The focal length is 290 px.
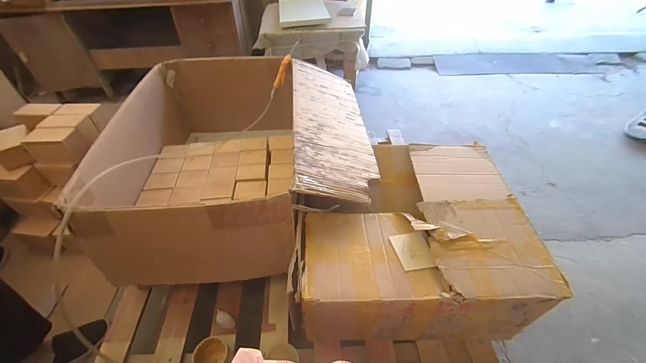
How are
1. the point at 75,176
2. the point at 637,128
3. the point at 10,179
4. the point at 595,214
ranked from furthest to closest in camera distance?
the point at 637,128 → the point at 595,214 → the point at 10,179 → the point at 75,176

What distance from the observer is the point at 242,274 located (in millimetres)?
785

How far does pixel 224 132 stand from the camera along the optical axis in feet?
4.689

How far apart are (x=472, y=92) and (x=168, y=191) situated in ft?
6.727

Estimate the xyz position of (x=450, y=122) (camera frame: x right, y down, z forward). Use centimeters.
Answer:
(80.4, -37.3, 182.3)

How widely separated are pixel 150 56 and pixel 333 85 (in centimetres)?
131.1

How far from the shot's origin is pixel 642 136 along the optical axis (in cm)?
167.7

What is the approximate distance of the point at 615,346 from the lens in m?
0.906

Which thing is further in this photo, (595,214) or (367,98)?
(367,98)

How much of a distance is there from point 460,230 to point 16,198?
1.489m

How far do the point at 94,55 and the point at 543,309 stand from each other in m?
2.462

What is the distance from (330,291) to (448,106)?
1.732 meters

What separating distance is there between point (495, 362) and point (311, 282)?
1.866 feet

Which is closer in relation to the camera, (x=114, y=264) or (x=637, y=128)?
(x=114, y=264)

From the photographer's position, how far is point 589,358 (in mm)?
889

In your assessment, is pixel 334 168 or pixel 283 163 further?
pixel 283 163

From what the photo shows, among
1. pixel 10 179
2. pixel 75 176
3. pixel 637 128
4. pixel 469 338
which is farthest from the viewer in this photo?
pixel 637 128

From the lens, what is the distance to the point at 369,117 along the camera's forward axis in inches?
69.90

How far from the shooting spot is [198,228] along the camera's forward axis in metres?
0.683

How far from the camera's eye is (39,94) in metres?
2.008

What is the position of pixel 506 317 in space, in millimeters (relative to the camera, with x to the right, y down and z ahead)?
(422, 314, 667)

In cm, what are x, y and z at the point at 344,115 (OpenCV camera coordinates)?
(7.6, -22.9, 100.8)

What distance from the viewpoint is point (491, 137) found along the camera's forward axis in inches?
66.52
